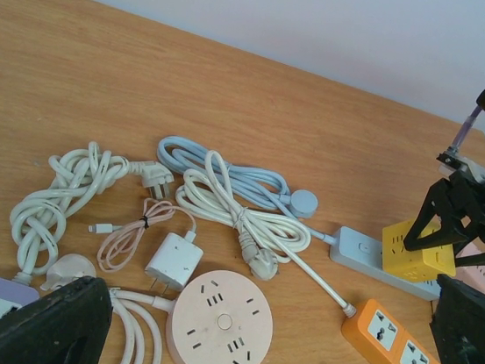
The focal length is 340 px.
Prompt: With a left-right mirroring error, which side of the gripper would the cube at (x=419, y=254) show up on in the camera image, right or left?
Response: Left.

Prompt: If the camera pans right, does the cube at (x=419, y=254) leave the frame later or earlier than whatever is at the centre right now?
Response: Later.

